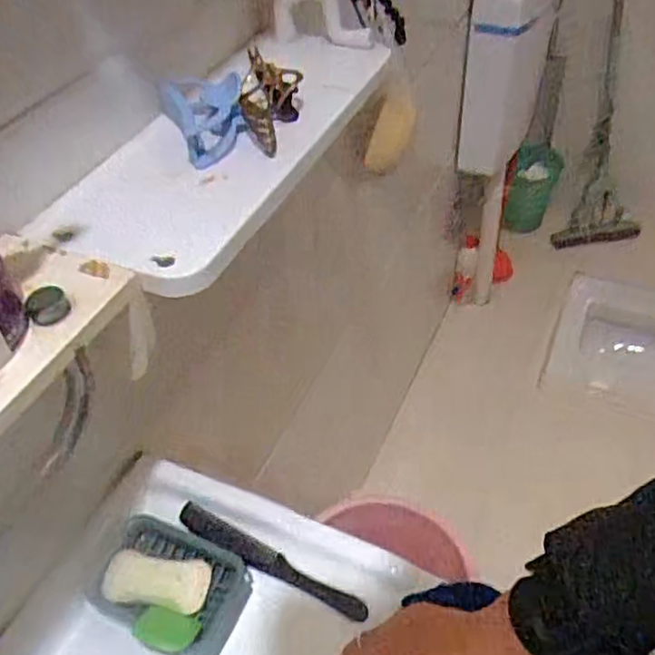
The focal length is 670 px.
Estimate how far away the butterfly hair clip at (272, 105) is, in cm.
48.0
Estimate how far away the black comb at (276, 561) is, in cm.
55.3
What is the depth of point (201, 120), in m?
0.455
